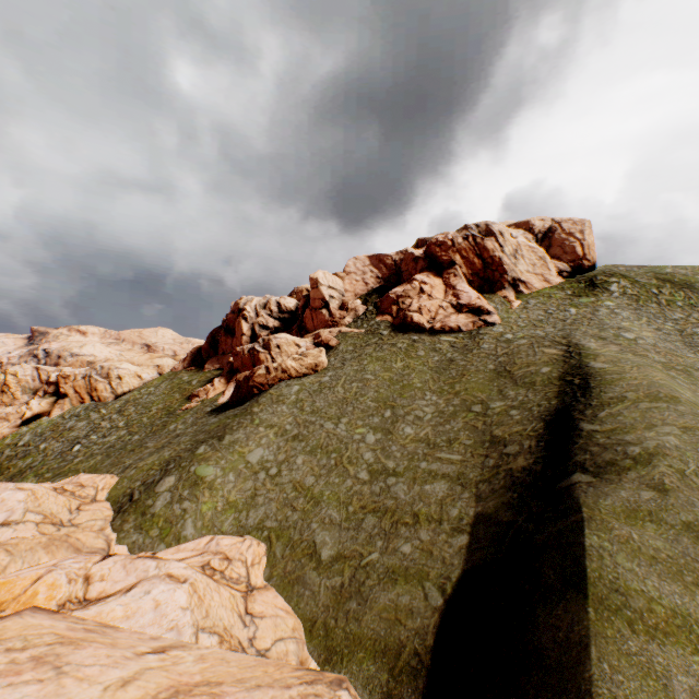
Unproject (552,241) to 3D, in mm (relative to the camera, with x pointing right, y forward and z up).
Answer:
(30361, 52375, 16122)

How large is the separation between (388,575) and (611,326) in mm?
33513

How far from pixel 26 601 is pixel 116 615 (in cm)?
342

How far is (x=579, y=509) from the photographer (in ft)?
40.8

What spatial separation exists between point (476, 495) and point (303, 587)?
10.2 m

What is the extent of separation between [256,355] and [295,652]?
3520 cm

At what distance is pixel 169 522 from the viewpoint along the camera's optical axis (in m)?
22.0

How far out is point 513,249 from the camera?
49.8 m

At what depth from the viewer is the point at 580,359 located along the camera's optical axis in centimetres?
2778

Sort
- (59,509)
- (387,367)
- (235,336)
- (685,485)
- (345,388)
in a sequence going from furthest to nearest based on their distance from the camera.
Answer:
(235,336) → (387,367) → (345,388) → (59,509) → (685,485)

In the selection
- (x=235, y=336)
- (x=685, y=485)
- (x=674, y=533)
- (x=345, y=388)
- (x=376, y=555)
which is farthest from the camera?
(x=235, y=336)

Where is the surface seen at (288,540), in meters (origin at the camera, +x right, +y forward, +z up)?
(-3.49, 20.14, -10.98)

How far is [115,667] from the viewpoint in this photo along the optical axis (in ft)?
27.3

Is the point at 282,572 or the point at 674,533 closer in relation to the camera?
the point at 674,533

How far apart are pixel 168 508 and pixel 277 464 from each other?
7.44m

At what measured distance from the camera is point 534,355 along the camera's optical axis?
104ft

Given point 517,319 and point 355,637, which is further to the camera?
point 517,319

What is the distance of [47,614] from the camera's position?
10367 mm

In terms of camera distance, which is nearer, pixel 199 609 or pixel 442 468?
pixel 199 609

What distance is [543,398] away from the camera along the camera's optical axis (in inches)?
969

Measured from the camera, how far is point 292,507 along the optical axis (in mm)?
22344

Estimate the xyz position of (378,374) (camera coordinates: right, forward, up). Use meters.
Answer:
(2.92, 35.31, -2.48)

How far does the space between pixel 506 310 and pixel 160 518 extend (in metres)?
41.3
